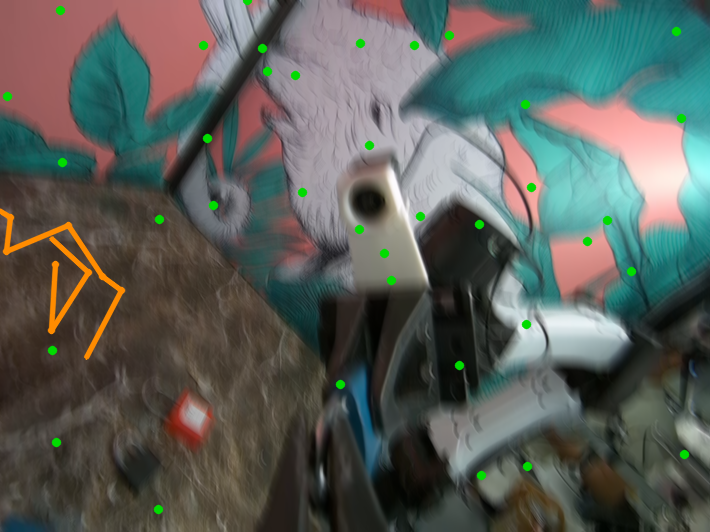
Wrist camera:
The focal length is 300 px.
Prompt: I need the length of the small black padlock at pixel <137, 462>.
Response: 0.053 m

